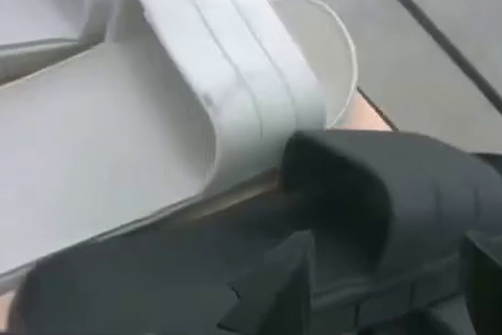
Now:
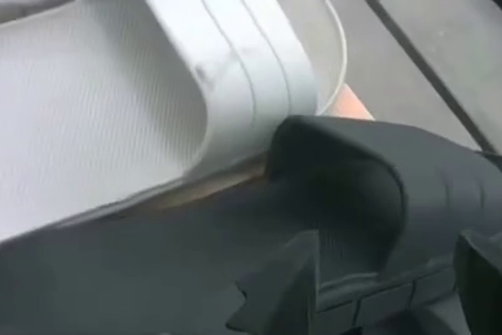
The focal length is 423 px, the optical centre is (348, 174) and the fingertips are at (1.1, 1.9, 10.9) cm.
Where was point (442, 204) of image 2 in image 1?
[432, 209]
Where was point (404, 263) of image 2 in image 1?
[396, 267]
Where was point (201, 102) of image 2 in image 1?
[210, 125]
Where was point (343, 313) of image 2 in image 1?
[343, 314]
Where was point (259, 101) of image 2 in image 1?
[265, 120]
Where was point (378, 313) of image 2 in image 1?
[380, 315]
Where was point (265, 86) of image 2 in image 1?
[271, 105]
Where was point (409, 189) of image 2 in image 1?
[395, 196]
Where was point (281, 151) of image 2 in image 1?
[290, 165]
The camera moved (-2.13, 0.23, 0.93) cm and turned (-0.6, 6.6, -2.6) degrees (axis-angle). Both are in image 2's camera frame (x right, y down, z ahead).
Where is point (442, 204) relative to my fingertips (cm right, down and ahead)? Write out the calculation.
Same point in image 1: (432, 209)
Lens distortion: small
With the camera's turn undone = (432, 209) rotated by (0.6, -6.6, 2.6) degrees = (381, 207)
Parallax in x = 381 - 442 = -61 px
Pixels from centre = 381 - 348 = 33 px
Depth = (focal length × move right - pixels from centre × move ahead) / parallax = (423 × (-2.13) - 33 × 0.93) / (-61) = (-900.99 - 30.69) / (-61) = -931.68 / (-61) = 15.3 cm
Right of the camera = (x - centre x) × depth / focal length = (442 - 348) × 15.3 / 423 = 3.4 cm
Down from the camera = (y - centre y) × depth / focal length = (204 - 174) × 15.3 / 423 = 1.1 cm
Offset = (right, down, depth) - fingertips = (3.4, 1.1, 15.3) - (1.1, 1.9, 10.9) = (2.3, -0.8, 4.4) cm
Would closing now pinch that exact spot? no
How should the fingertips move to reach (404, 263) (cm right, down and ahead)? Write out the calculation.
Same point in image 1: (396, 267)
Lens distortion: small
With the camera's turn undone = (396, 267) rotated by (0.6, -6.6, 2.6) degrees = (343, 263)
Parallax in x = 343 - 404 = -61 px
Pixels from centre = 343 - 348 = -5 px
Depth = (focal length × move right - pixels from centre × move ahead) / parallax = (423 × (-2.13) - (-5) × 0.93) / (-61) = (-900.99 - (-4.65)) / (-61) = -896.34 / (-61) = 14.7 cm
Right of the camera = (x - centre x) × depth / focal length = (404 - 348) × 14.7 / 423 = 1.9 cm
Down from the camera = (y - centre y) × depth / focal length = (263 - 174) × 14.7 / 423 = 3.1 cm
Offset = (right, down, depth) - fingertips = (1.9, 3.1, 14.7) - (1.1, 1.9, 10.9) = (0.8, 1.2, 3.8) cm
Would closing now pinch that exact spot? no
